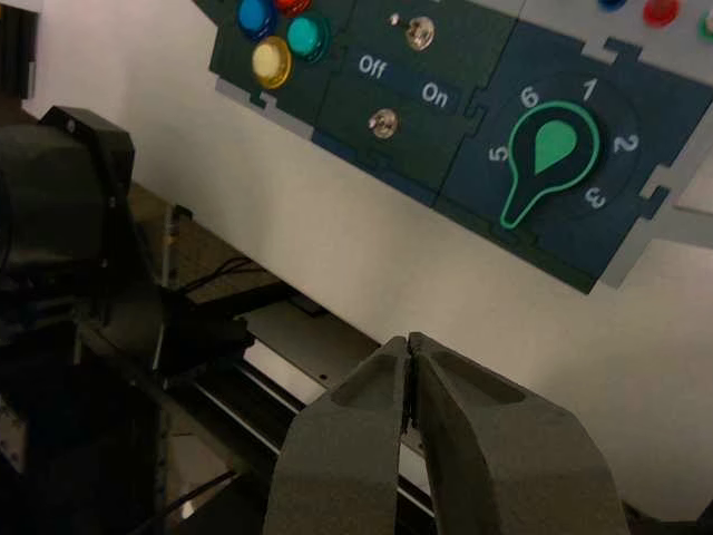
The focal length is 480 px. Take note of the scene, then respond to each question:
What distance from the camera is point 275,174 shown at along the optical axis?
1.499 feet

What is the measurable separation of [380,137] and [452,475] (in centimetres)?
22.5

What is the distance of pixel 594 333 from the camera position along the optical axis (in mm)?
319

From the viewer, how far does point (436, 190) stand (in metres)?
0.27

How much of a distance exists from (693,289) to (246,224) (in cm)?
38.8

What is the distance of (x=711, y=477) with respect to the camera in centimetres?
21.9

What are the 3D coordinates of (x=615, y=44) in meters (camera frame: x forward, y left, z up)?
(0.212, -0.120, 0.104)

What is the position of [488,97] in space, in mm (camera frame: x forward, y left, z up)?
(248, -70, 91)

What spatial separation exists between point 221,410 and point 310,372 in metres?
0.16

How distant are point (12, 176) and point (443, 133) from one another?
0.32m

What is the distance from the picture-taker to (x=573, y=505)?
68 millimetres

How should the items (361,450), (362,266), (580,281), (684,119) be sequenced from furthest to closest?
1. (362,266)
2. (580,281)
3. (684,119)
4. (361,450)

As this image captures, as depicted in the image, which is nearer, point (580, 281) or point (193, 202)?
point (580, 281)

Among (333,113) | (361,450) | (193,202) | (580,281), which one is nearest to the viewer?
(361,450)

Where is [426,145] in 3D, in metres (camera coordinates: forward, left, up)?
(0.272, -0.041, 0.071)

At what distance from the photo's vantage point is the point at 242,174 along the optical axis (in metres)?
0.48

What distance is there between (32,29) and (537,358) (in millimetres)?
742

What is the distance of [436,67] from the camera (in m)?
0.26

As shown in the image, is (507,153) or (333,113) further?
(333,113)

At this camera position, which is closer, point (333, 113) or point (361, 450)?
point (361, 450)

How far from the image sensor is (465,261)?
364 mm

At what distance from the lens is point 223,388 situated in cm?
48.1

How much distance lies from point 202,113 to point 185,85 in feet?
0.12
